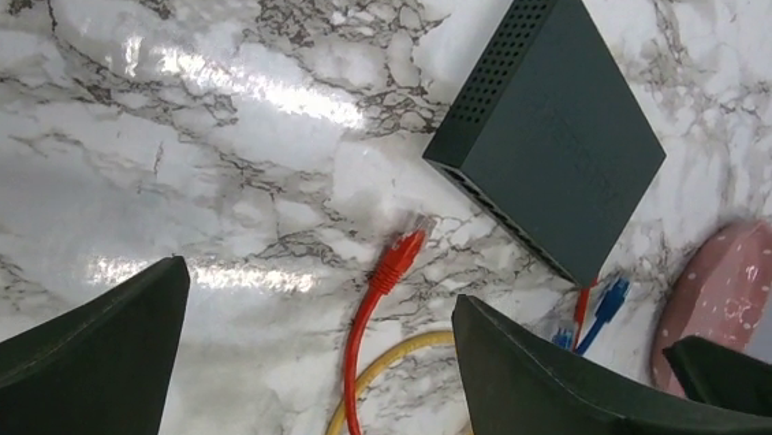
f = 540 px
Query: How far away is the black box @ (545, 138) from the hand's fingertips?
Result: around 17.0 cm
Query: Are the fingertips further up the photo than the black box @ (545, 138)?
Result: no
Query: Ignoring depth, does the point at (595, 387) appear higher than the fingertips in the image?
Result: no
